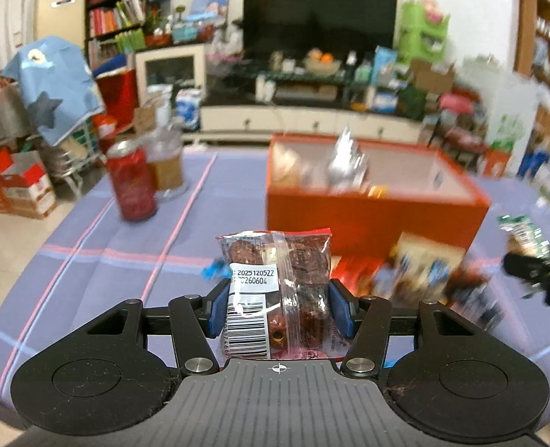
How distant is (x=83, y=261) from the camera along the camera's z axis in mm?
320

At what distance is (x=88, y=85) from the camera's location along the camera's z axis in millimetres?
1026

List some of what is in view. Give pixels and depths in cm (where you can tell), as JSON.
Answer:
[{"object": "silver foil bag", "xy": [344, 157], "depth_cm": 32.8}, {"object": "glass jar", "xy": [166, 166]}, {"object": "red can", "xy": [130, 181], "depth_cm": 35.1}, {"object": "open orange box", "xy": [373, 214], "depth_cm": 28.4}]

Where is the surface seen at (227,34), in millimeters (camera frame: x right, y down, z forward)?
(-361, -1380, 1645)

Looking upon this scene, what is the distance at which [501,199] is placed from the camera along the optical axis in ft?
1.598

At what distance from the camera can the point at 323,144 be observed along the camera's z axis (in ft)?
1.336

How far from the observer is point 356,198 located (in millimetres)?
273

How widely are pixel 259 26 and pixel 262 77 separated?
16.41 inches

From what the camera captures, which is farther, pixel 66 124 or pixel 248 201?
pixel 66 124

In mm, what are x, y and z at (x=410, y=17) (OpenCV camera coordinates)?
(957, -1482, 1376)

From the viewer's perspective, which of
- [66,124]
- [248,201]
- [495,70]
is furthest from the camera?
[495,70]

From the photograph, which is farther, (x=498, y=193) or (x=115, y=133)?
(x=115, y=133)

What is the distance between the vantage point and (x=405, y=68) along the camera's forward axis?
1.565 m

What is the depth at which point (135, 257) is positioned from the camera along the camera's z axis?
0.332 meters

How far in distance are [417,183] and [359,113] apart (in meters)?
1.216

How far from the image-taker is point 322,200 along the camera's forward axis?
276 millimetres

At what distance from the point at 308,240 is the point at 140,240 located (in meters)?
0.289

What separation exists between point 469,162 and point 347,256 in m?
1.885
